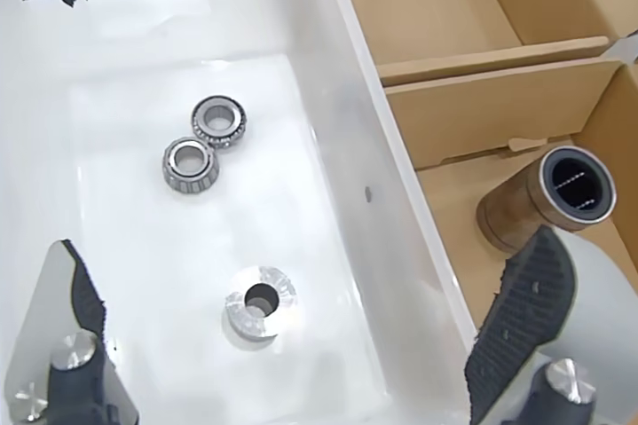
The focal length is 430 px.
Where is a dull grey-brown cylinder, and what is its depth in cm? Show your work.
Location: (565, 190)
Opposite edges: (480, 228), (608, 171)
Size in the image = √((608 − 480)² + (228 − 171)²) = 140 px
Real size ≈ 8.5 cm
Distance from the camera = focal length × real size / size in the image = 430 × 8.5 / 140 = 26.1 cm
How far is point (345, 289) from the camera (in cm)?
28.4
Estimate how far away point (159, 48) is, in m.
0.305
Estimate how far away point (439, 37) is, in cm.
35.5
